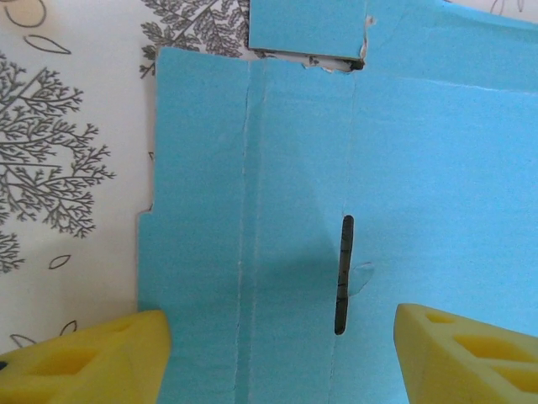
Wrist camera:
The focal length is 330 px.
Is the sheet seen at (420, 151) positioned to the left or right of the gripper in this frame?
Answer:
right
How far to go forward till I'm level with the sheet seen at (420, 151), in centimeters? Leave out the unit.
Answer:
4
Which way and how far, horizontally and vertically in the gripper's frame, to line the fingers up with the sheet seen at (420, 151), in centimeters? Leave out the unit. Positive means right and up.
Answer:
5, 4
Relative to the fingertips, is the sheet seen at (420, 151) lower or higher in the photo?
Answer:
higher
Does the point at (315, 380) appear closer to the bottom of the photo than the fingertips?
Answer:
yes
